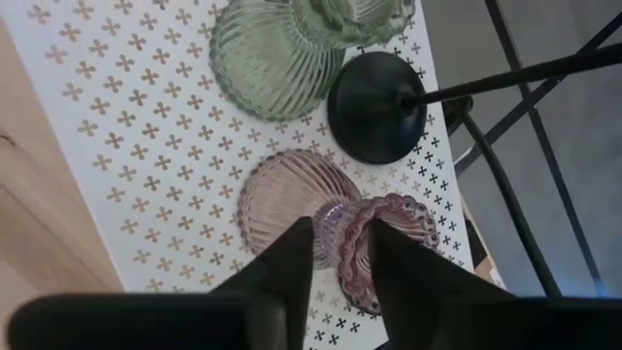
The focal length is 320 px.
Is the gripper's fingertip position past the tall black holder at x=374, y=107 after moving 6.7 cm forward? No
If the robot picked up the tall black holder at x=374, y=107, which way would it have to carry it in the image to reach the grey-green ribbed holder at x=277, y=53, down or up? Up
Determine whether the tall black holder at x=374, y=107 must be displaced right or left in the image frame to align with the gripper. Left
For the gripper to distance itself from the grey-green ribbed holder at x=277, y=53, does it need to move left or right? Right
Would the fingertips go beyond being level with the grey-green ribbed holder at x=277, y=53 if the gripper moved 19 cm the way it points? Yes
